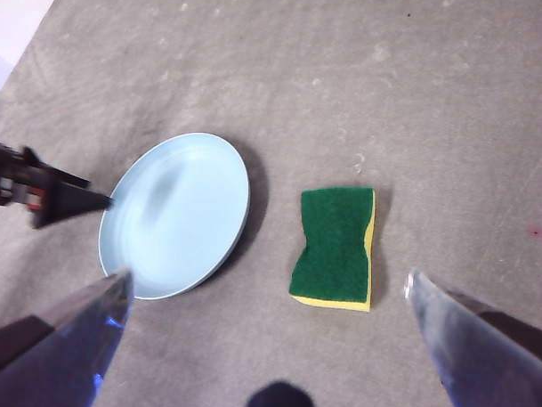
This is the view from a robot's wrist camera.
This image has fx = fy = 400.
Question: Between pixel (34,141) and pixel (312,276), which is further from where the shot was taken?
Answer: pixel (34,141)

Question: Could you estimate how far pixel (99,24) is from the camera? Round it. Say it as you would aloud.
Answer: thirty inches

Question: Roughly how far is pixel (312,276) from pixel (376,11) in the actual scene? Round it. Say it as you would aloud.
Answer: thirteen inches

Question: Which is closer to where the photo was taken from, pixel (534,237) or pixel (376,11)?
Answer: pixel (534,237)

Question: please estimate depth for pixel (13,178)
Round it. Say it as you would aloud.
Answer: thirteen inches

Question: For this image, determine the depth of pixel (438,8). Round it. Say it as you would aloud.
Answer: seventeen inches

